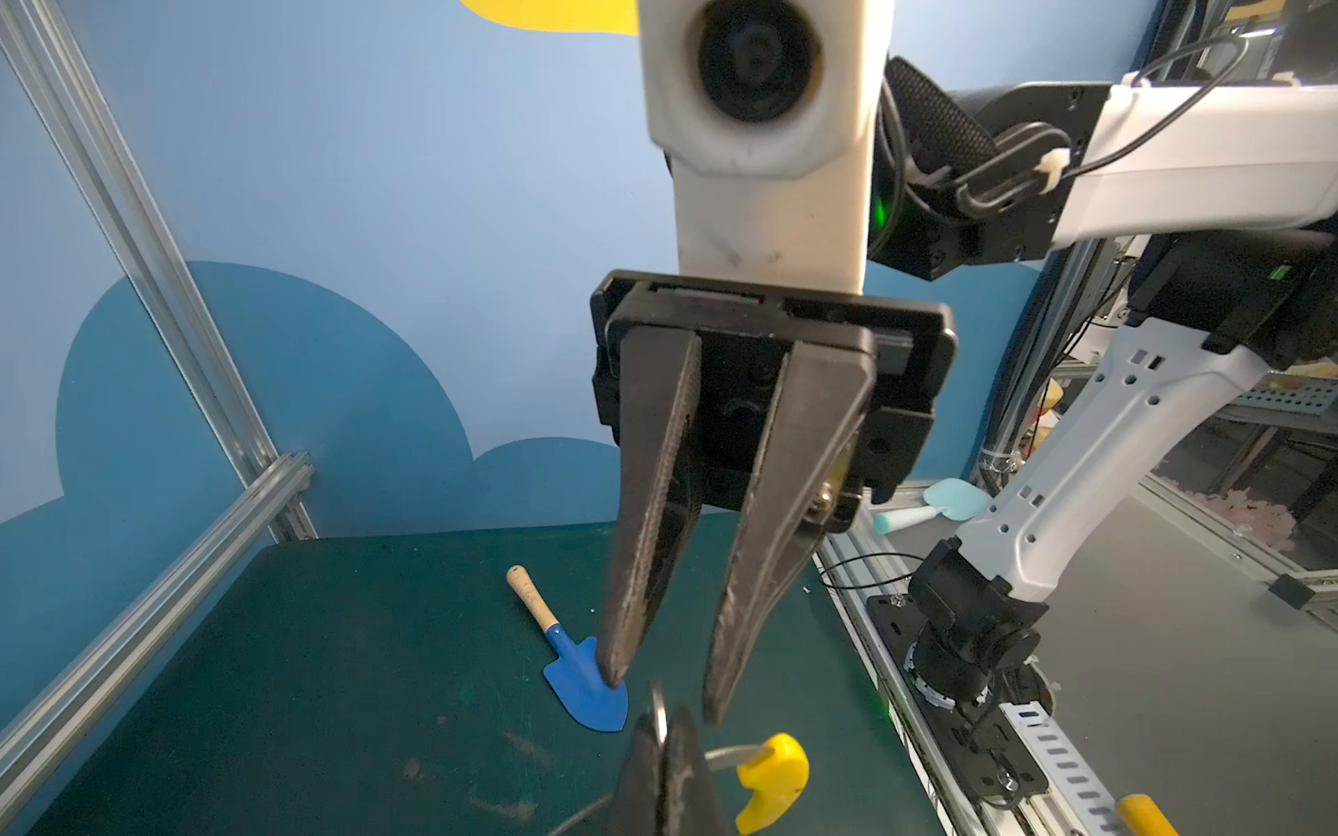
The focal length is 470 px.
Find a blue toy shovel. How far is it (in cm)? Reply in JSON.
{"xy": [596, 703], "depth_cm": 43.7}
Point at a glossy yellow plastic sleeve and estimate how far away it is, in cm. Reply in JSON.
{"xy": [1136, 805], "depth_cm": 36.2}
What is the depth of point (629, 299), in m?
0.145
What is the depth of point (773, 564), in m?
0.110
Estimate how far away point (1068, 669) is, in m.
0.479
